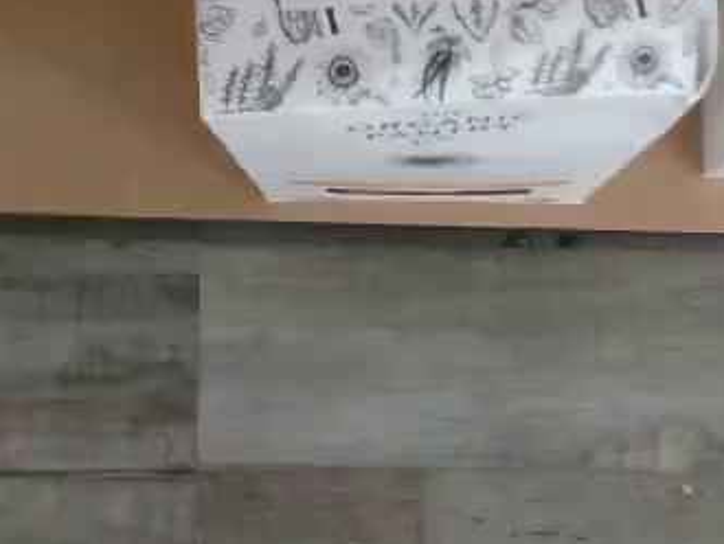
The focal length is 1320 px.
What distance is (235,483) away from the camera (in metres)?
0.563

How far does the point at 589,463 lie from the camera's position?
0.560 m

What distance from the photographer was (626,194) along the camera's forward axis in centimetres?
49.8

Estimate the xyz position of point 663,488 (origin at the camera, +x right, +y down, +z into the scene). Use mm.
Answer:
(125, 90, 558)

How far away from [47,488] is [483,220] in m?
0.223

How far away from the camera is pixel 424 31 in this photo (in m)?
0.315

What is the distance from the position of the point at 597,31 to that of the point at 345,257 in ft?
0.885

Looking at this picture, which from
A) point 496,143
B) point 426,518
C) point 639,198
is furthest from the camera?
point 426,518

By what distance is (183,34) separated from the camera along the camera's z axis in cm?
50.3

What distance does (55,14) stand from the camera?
0.504 meters

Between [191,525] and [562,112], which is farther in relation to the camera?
[191,525]

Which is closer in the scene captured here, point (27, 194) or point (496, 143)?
point (496, 143)

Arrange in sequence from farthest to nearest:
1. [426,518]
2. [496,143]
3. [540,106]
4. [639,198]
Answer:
[426,518]
[639,198]
[496,143]
[540,106]

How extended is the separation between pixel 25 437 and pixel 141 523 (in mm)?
63

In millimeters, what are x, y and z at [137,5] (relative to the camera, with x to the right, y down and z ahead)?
(-86, -102, 504)

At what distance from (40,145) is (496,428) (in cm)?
22.2

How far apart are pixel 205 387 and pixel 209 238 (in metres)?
0.065

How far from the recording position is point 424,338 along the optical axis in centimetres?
56.7

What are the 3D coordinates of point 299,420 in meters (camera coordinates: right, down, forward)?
(-0.027, 0.063, 0.565)

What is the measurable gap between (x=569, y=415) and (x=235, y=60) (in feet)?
0.961

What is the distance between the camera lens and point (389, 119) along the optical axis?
330 millimetres

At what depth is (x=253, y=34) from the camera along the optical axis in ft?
1.043

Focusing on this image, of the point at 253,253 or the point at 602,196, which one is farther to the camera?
the point at 253,253
